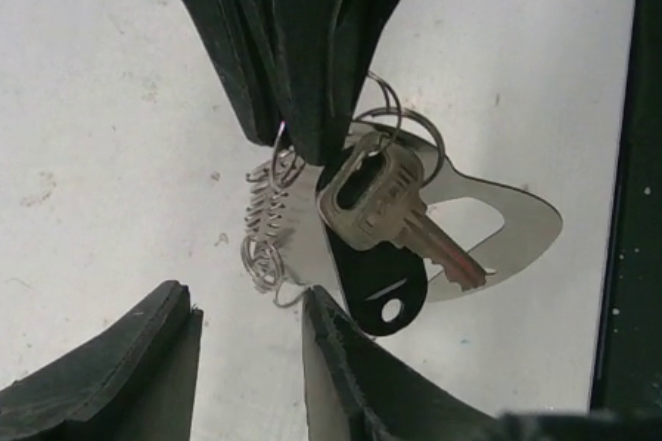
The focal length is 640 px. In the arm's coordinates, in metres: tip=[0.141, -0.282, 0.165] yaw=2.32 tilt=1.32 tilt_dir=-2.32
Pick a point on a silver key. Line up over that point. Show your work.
Silver key: at (372, 207)
Going straight down, the gripper lands at: (350, 398)
Gap right in the image ≈ 0.032 m
Gap up in the image ≈ 0.014 m
Image right, in the arm's axes = (cos(yaw), sin(yaw)) = (cos(2.32), sin(2.32)) = (-0.681, 0.732)
Image up, in the arm's axes = (-sin(yaw), cos(yaw)) = (-0.732, -0.681)
Move = gap right × image right + gap up × image up = 0.032 × (-0.681, 0.732) + 0.014 × (-0.732, -0.681) = (-0.032, 0.014) m
Goal = tip + move = (0.141, -0.282) + (-0.032, 0.014) = (0.109, -0.268) m
Distance to move = √((-0.032)² + 0.014²) = 0.035 m
Already lined up (within 0.02 m)? 0.035 ≥ 0.02, so no
